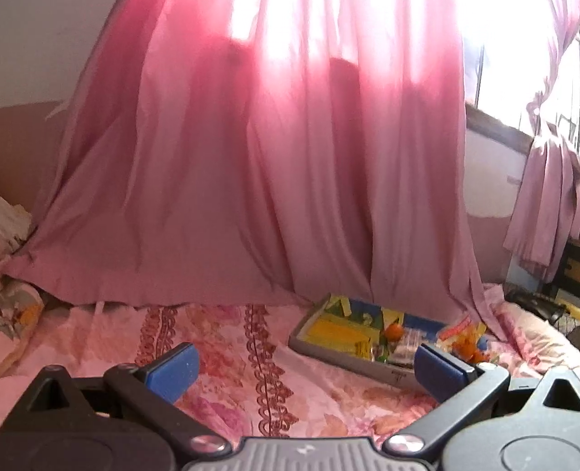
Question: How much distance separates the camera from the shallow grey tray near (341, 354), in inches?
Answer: Depth: 19.4 inches.

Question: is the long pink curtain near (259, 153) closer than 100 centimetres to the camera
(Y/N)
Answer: Y

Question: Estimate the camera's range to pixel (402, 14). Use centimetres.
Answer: About 72.2 centimetres from the camera.

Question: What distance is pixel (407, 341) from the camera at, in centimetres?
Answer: 53.1 centimetres, roughly.

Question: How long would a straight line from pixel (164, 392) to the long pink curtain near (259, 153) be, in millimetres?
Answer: 644 millimetres or so.

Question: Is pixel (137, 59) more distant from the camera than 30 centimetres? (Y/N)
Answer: Y

